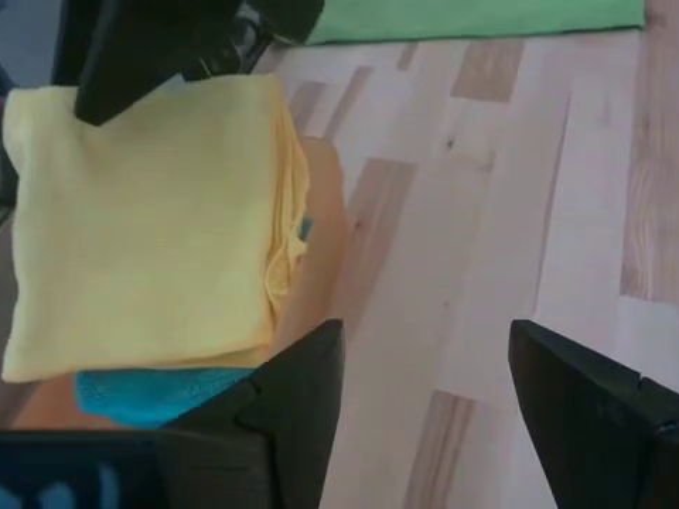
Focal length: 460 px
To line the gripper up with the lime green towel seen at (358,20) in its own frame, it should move 3.5 cm left and 11.4 cm up.
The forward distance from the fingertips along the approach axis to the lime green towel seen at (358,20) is 38.6 cm.
